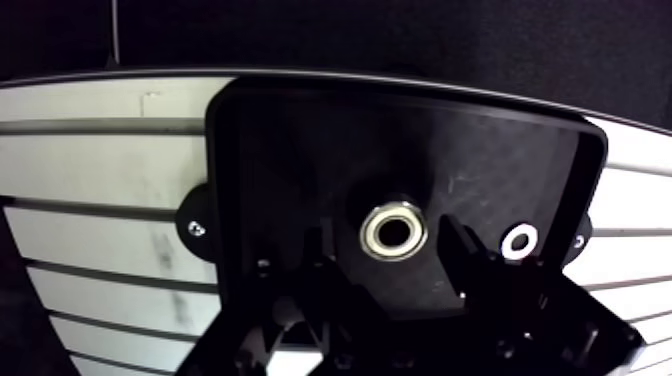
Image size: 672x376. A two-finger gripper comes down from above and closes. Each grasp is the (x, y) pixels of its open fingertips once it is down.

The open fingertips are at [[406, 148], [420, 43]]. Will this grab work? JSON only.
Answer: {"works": true}

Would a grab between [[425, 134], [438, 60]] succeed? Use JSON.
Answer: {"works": true}

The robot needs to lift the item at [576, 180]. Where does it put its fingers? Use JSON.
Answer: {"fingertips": [[427, 128], [433, 67]]}

